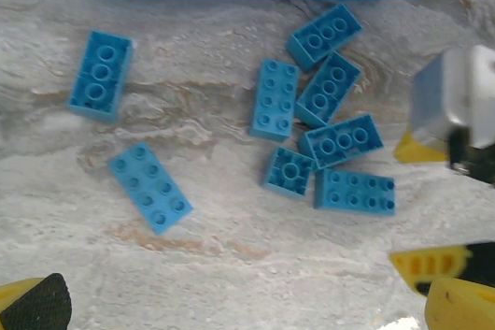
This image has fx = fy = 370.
### How should the gripper move laterally to back off from the studs-up brick at (144, 179): to the right or to the left?
right

### Would the gripper's fingertips be short of the studs-up brick at (144, 179) after a 7 cm push forward? Write 1 for yes and 0 for no.
1

